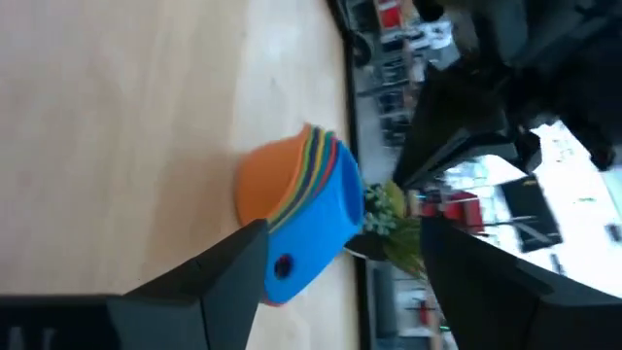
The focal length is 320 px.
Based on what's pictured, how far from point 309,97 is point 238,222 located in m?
0.21

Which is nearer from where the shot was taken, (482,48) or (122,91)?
(122,91)

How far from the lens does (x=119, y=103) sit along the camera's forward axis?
0.13m

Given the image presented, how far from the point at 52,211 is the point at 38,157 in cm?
1.8

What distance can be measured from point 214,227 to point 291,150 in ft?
0.20

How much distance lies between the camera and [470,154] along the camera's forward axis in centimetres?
20.9

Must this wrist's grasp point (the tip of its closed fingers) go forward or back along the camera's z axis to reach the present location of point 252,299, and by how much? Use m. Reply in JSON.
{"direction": "back", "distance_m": 0.024}

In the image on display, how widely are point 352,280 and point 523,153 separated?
0.26m

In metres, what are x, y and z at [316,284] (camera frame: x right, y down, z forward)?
(0.004, 0.102, 0.297)

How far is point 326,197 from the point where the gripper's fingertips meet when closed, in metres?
0.05

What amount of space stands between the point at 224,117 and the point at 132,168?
0.08 meters

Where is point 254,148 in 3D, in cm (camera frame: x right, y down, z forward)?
(-4.3, -2.1, 23.2)

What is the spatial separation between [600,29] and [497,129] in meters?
0.07

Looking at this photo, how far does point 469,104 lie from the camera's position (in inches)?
7.41

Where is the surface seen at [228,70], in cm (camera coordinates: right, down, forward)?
(-5.8, -7.3, 21.6)

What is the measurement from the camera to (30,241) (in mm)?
96

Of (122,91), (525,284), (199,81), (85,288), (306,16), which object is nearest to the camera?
(525,284)

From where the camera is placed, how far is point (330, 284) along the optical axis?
1.090 ft

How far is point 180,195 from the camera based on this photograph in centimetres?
15.7

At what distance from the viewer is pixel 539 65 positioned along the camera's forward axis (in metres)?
0.17

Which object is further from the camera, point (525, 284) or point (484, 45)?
point (484, 45)

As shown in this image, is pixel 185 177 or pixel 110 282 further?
pixel 185 177

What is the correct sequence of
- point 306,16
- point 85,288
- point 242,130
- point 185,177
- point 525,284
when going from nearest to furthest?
point 525,284, point 85,288, point 185,177, point 242,130, point 306,16

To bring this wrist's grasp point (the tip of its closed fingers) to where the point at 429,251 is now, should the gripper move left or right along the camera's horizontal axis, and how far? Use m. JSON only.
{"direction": "right", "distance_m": 0.026}

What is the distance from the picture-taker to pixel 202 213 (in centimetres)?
16.9

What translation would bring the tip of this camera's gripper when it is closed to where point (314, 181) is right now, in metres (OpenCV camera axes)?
(-0.010, -0.016, 0.055)

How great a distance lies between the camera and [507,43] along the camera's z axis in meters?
0.15
